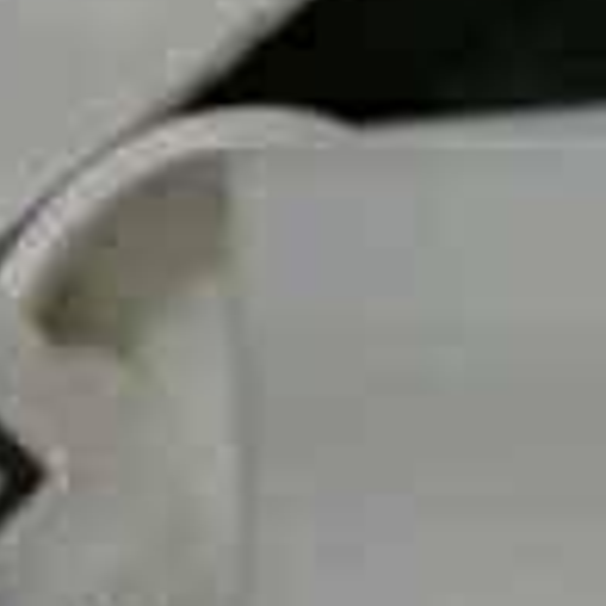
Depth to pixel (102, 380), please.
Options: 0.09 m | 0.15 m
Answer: 0.15 m
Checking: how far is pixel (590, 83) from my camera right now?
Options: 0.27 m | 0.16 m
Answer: 0.16 m
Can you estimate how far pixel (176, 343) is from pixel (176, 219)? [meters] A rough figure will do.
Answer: 0.01 m
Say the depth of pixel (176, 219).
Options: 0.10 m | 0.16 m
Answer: 0.16 m
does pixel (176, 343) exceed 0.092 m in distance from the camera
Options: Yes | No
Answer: Yes
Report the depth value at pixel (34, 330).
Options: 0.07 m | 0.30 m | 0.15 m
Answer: 0.15 m
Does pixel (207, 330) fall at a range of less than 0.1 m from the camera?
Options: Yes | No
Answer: No
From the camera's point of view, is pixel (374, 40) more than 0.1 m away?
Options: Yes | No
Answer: Yes
